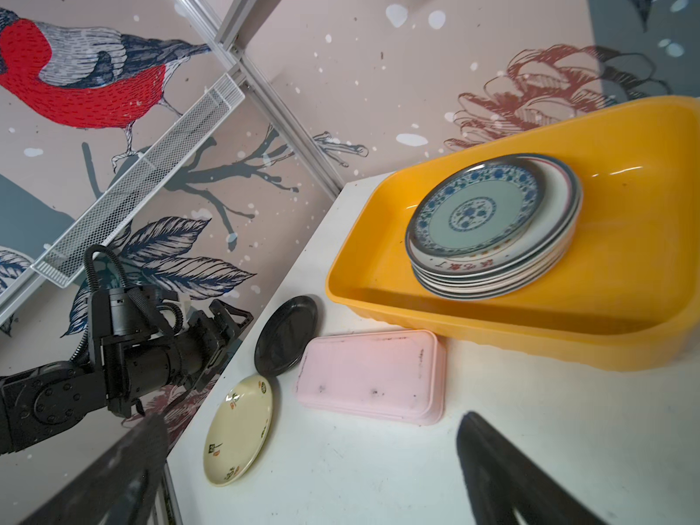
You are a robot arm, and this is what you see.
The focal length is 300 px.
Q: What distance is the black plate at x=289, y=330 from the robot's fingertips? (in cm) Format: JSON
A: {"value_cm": 44.4}
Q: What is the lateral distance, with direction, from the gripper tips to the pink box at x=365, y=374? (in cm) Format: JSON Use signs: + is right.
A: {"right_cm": 6.4}
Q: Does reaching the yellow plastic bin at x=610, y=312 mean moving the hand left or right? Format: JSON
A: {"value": "right"}
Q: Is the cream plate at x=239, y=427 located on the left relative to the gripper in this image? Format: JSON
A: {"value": true}
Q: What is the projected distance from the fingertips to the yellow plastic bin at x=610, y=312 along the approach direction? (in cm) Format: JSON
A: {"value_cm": 13.9}
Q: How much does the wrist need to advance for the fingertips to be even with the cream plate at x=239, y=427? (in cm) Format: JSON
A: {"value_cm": 24.9}
